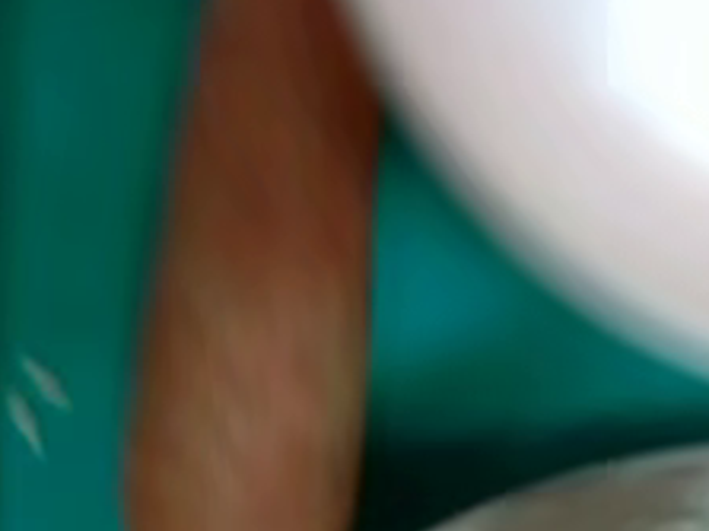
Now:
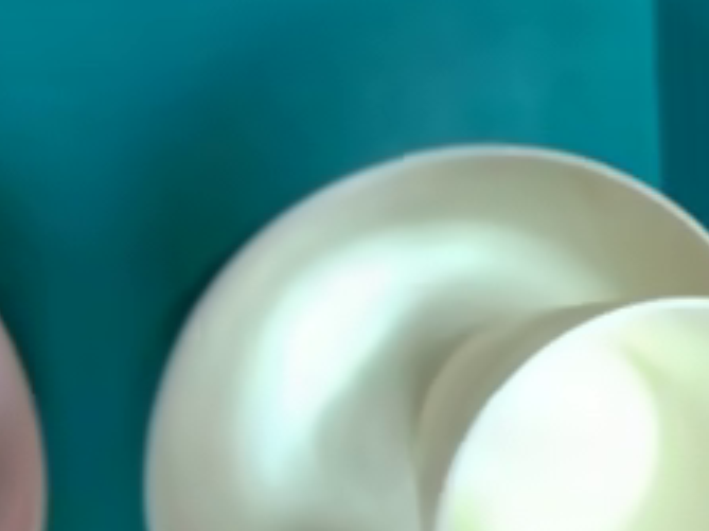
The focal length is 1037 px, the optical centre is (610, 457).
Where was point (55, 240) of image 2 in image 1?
out of view
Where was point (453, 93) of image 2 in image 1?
out of view
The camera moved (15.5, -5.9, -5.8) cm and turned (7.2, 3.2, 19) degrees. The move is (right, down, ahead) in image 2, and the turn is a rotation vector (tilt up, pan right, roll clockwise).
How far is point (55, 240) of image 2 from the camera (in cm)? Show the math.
In image 1: out of view, so can't triangulate
Depth by eye ≈ 20.1 cm
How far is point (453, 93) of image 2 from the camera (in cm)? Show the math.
In image 1: out of view, so can't triangulate
Depth by eye ≈ 21.5 cm
